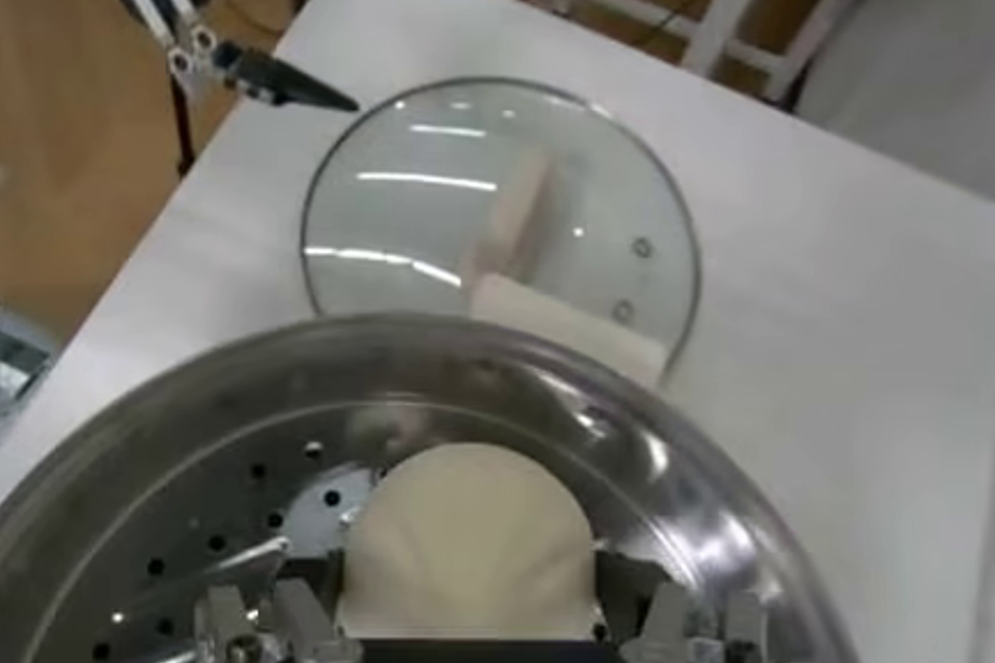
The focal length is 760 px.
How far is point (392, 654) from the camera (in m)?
0.16
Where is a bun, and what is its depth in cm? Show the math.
Pixel: (471, 535)
Opposite edges: (346, 540), (593, 540)
Apparent size = 593 - 346 = 247 px
Physical size ≈ 7.6 cm
Depth = focal length · physical size / apparent size = 760 · 7.6 / 247 = 23.4 cm
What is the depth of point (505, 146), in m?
0.56
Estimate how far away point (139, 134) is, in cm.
143.7
